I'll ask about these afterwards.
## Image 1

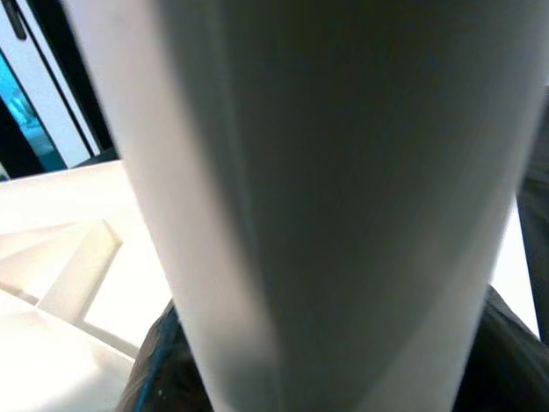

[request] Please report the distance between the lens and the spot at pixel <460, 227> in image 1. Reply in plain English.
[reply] I'd estimate 0.065 m.
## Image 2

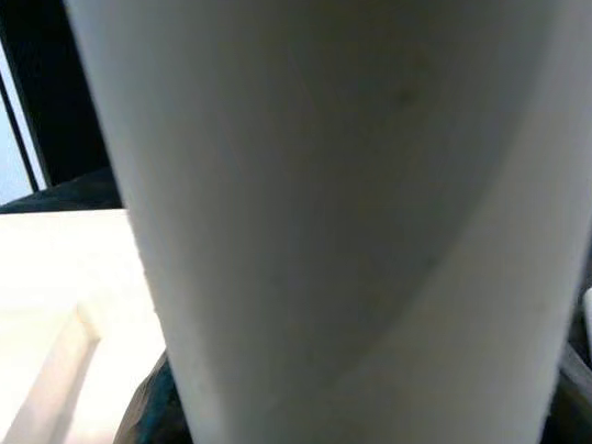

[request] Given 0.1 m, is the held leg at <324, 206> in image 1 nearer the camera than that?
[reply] yes
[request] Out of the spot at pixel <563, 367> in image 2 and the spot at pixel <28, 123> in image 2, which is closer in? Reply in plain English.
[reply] The spot at pixel <563, 367> in image 2 is closer to the camera.
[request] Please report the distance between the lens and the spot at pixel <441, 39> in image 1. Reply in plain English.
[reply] Maybe 0.045 m.
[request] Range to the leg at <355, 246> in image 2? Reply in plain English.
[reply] Maybe 0.045 m.
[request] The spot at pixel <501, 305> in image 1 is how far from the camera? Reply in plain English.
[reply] Roughly 0.067 m.
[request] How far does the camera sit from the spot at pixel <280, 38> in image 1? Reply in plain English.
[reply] 0.041 m or so.
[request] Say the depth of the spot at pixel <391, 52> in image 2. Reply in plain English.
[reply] It's about 0.039 m away.
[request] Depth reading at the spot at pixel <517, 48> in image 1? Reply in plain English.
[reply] The spot at pixel <517, 48> in image 1 sits about 0.058 m away.
